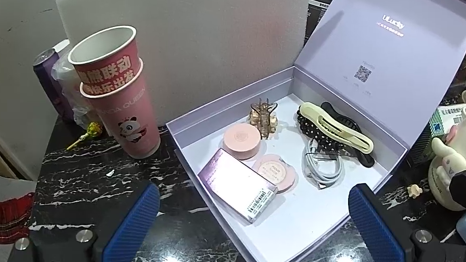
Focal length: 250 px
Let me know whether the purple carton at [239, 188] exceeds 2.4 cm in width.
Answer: Yes
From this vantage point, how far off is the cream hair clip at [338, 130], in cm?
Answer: The z-distance from the camera to the cream hair clip at [338, 130] is 31.2 cm.
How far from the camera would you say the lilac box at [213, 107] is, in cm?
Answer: In camera coordinates, the lilac box at [213, 107] has a depth of 33.9 cm.
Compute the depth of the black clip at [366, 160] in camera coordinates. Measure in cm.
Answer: The black clip at [366, 160] appears at a camera distance of 31.3 cm.
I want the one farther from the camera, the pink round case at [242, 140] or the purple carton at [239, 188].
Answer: When the pink round case at [242, 140] and the purple carton at [239, 188] are compared by camera distance, the farther is the pink round case.
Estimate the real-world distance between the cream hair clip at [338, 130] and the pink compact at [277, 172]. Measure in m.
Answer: Straight-line distance, the cream hair clip at [338, 130] to the pink compact at [277, 172]: 0.097 m.
